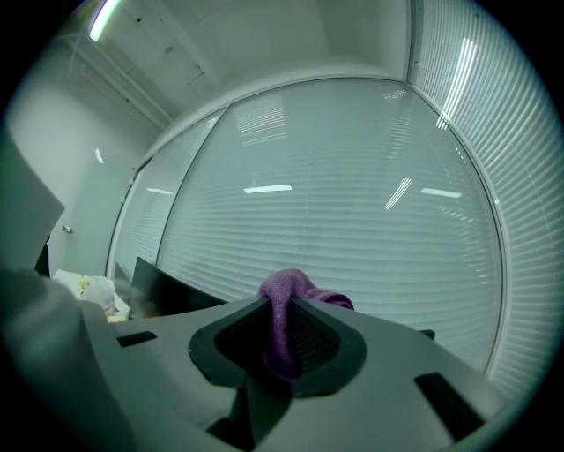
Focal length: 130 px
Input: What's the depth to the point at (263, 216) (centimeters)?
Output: 35.7 centimeters
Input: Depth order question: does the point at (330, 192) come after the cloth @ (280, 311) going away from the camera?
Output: yes
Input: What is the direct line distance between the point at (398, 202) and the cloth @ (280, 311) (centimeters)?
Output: 34.7 centimeters
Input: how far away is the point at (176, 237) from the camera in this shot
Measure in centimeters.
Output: 46.3 centimeters
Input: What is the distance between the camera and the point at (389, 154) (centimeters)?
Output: 29.4 centimeters
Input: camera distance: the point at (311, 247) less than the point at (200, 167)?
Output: yes
